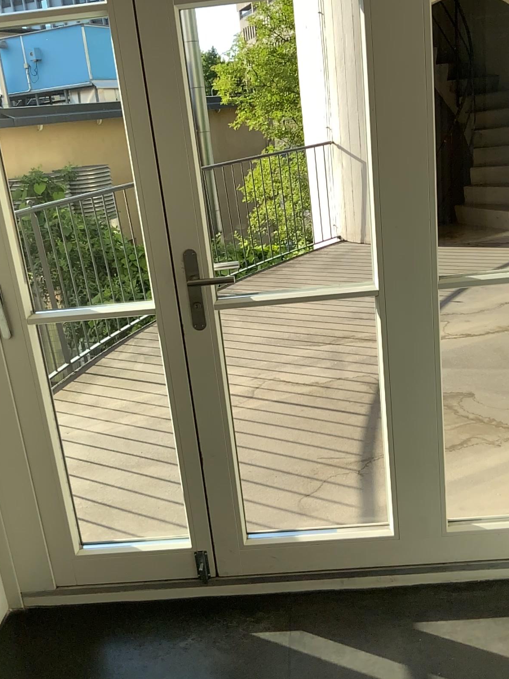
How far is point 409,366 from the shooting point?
1.92 m

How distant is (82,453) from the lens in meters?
2.81

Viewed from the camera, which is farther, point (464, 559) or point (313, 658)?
point (464, 559)

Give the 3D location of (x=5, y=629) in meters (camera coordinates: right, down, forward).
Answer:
(-0.77, 0.89, 2.17)

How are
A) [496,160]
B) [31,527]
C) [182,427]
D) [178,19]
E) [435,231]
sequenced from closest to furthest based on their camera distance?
[178,19] < [435,231] < [182,427] < [31,527] < [496,160]

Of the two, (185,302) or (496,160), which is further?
(496,160)

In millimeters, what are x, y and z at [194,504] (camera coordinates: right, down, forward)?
(-183, 506, 2130)

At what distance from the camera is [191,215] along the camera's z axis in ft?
6.03

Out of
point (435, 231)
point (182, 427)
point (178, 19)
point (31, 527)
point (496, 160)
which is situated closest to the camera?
point (178, 19)

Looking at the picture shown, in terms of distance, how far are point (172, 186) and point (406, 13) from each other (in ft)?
2.39

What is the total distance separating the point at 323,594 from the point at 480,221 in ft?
9.37

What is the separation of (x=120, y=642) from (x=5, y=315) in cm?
102

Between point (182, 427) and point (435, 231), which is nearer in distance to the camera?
point (435, 231)

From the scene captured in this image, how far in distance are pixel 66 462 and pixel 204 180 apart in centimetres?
101

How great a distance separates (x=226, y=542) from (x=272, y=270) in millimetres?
859

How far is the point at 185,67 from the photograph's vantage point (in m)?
1.71

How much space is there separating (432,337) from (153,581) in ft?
3.85

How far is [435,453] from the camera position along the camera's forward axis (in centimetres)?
203

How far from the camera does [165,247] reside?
6.12 ft

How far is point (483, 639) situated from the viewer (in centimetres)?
191

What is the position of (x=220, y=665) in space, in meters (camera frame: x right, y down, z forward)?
(-0.09, 0.90, 1.93)

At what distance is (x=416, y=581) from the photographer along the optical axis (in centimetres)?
215

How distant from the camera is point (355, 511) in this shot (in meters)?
2.67
